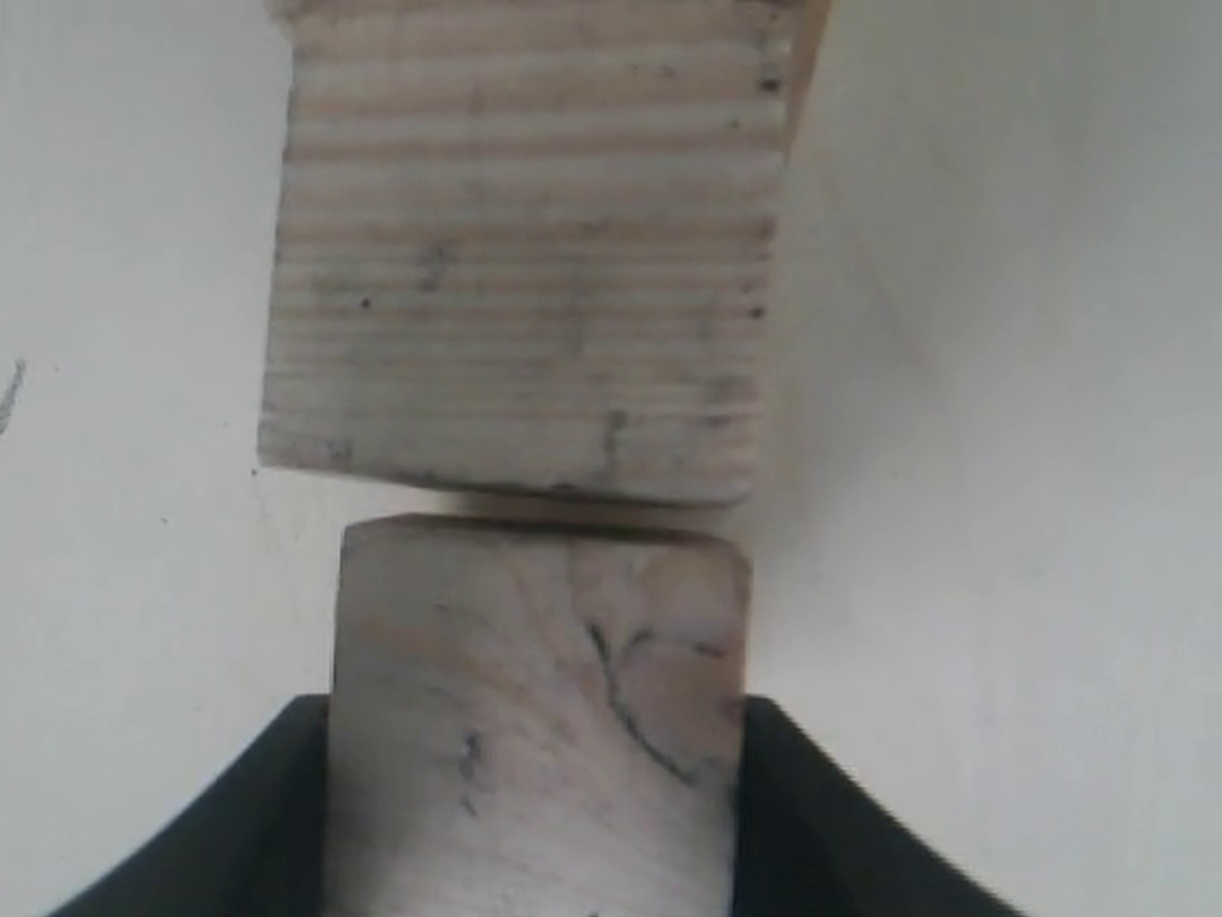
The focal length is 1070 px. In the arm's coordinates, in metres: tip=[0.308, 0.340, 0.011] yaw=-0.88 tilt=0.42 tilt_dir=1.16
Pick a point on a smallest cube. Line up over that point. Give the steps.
Smallest cube: pixel (534, 718)
Going straight down, the gripper lands at: (520, 761)
Gap right in the image ≈ 0.005 m
Gap up in the image ≈ 0.010 m
Image right, in the arm's axes = (cos(yaw), sin(yaw)) = (cos(-0.88), sin(-0.88)) = (0.637, -0.771)
Image up, in the arm's axes = (-sin(yaw), cos(yaw)) = (0.771, 0.637)
Move = gap right × image right + gap up × image up = 0.005 × (0.637, -0.771) + 0.010 × (0.771, 0.637) = (0.011, 0.003) m
Goal = tip + move = (0.308, 0.340) + (0.011, 0.003) = (0.319, 0.343) m
Distance to move = √(0.011² + 0.003²) = 0.011 m
Lined up to begin with (within 0.02 m)? 0.011 < 0.02, so yes
